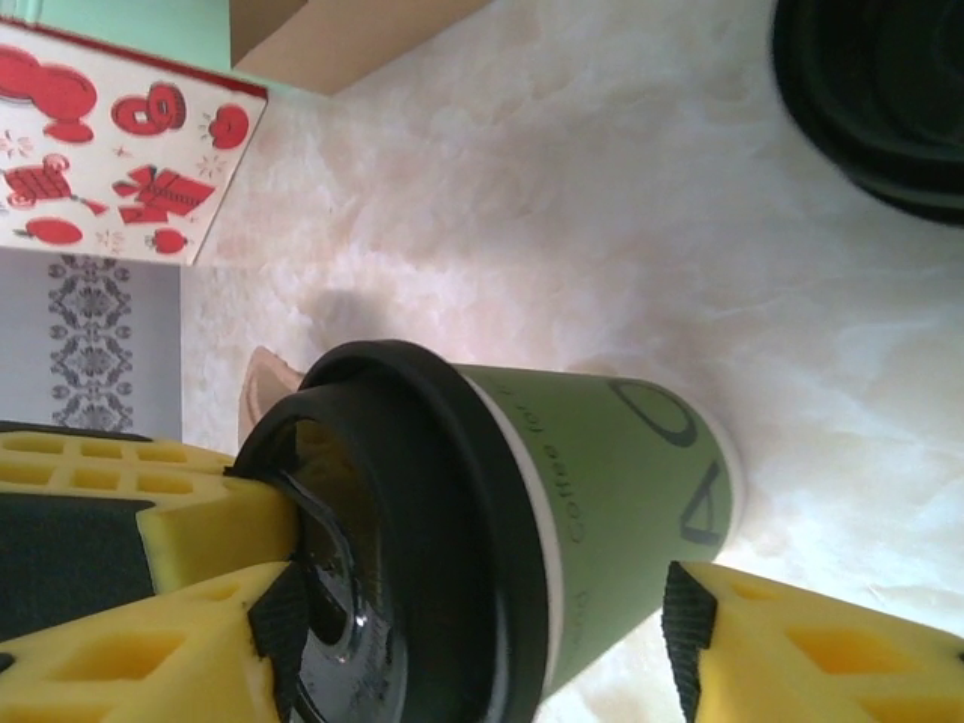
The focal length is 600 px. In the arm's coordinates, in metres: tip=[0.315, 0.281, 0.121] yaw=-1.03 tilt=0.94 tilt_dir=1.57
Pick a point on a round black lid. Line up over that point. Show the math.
Round black lid: at (419, 556)
Going straight down, the gripper lands at: (527, 577)
Offset right in the picture ~ -0.011 m
Offset up in the picture ~ 0.004 m
Picture right, in the arm's axes = (cos(yaw), sin(yaw)) = (cos(-1.03), sin(-1.03)) = (0.515, -0.857)
Picture up, in the arm's axes = (-sin(yaw), cos(yaw)) = (0.857, 0.515)
Move = offset right * picture right + offset up * picture up = -0.011 * (0.515, -0.857) + 0.004 * (0.857, 0.515) = (-0.002, 0.011) m
Goal = tip + move = (0.315, 0.281) + (-0.002, 0.011) = (0.313, 0.292) m
Length of the move = sqrt((-0.002)**2 + 0.011**2) = 0.011 m
Lined up before moving (within 0.02 m)? 0.011 < 0.02, so yes
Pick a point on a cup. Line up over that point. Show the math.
Cup: at (500, 515)
Going straight down, the gripper lands at: (527, 577)
Offset right in the picture ~ -0.005 m
Offset up in the picture ~ 0.010 m
Picture right, in the arm's axes = (cos(yaw), sin(yaw)) = (cos(-1.03), sin(-1.03)) = (0.515, -0.857)
Picture up, in the arm's axes = (-sin(yaw), cos(yaw)) = (0.857, 0.515)
Move = offset right * picture right + offset up * picture up = -0.005 * (0.515, -0.857) + 0.010 * (0.857, 0.515) = (0.006, 0.009) m
Goal = tip + move = (0.315, 0.281) + (0.006, 0.009) = (0.321, 0.290) m
Length of the move = sqrt(0.006**2 + 0.009**2) = 0.011 m
Lined up before moving (within 0.02 m)? 0.011 < 0.02, so yes
